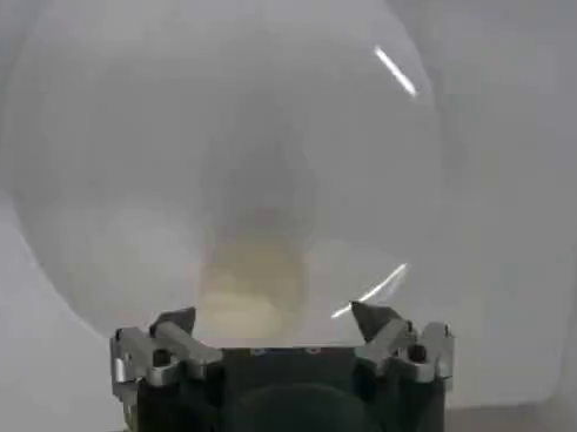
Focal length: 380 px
Input: How far does the spot at (361, 288) lie from the point of view of this shot? Tell me briefly.
Output: 333 mm from the camera.
Input: In terms of depth, which comes first from the camera: the spot at (388, 241) or the spot at (542, 322)? Tell me briefly.
Output: It looks like the spot at (388, 241) is nearer.
Input: is the spot at (107, 337) behind the spot at (348, 85) depth-wise
Output: No.
